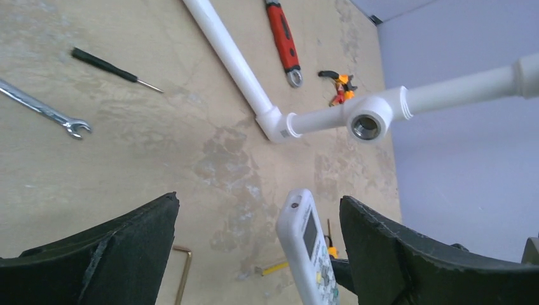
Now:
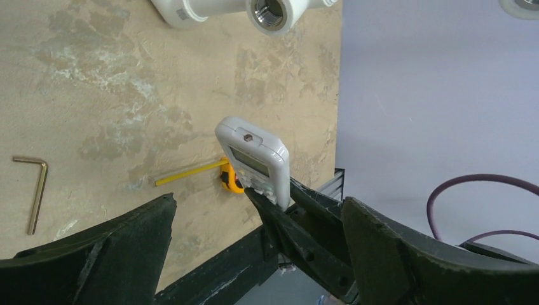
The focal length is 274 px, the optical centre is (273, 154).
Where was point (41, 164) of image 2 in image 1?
[188, 253]
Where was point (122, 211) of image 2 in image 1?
[234, 301]
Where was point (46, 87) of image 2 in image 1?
[196, 192]
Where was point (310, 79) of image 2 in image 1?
[372, 175]
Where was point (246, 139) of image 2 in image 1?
moved
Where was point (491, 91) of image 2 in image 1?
out of view
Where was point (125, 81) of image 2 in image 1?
[242, 185]
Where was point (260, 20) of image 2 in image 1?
[359, 134]
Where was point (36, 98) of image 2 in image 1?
[190, 200]
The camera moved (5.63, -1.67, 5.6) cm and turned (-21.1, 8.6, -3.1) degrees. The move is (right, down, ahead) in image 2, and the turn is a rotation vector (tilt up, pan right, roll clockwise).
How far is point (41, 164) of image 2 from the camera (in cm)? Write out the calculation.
In image 1: (188, 253)
Lens distortion: small
With the camera's turn undone = (188, 253) rotated by (21.1, -8.6, 3.1) degrees = (144, 145)
Shift in x = 144 - 41 = 103 px
Pixels from centre = 144 - 273 = -129 px
Depth = (focal length × move right - pixels from centre × move ahead) / shift = (274 × 5.63 - (-129) × 5.6) / 103 = (1542.62 - (-722.4)) / 103 = 2265.02 / 103 = 22.0 cm
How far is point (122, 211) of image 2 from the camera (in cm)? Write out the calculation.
In image 1: (234, 301)
Lens distortion: small
With the camera's turn undone = (234, 301) rotated by (21.1, -8.6, 3.1) degrees = (193, 188)
Shift in x = 193 - 122 = 71 px
Pixels from centre = 193 - 273 = -80 px
Depth = (focal length × move right - pixels from centre × move ahead) / shift = (274 × 5.63 - (-80) × 5.6) / 71 = (1542.62 - (-448)) / 71 = 1990.62 / 71 = 28.0 cm
